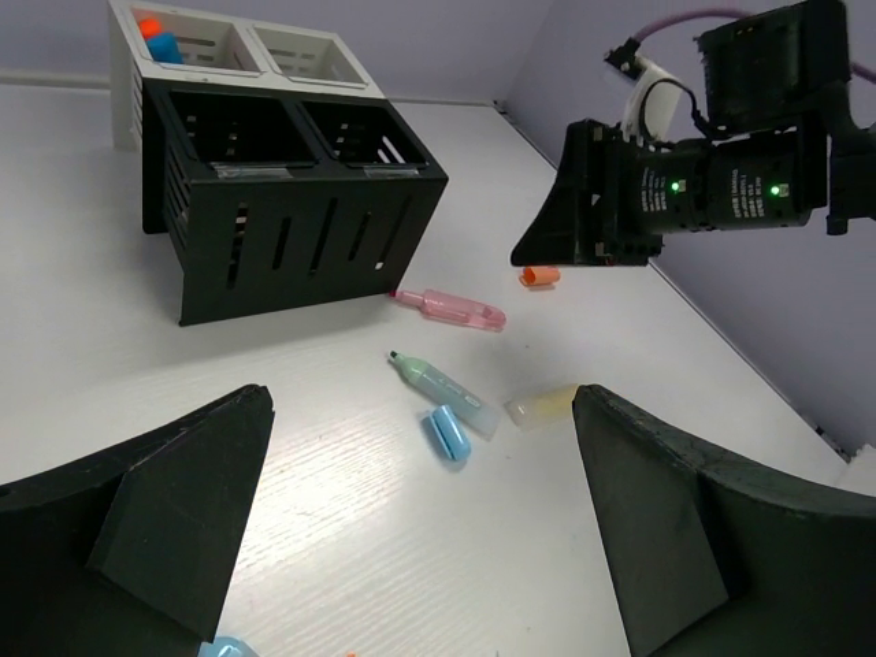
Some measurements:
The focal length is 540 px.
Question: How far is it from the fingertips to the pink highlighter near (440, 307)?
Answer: 0.344 m.

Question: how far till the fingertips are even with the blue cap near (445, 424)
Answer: 0.119 m.

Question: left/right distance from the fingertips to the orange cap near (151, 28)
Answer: Left: 0.206 m.

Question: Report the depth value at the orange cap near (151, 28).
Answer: 0.388 m.

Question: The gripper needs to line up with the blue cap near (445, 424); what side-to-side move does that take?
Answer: Right: 0.009 m.

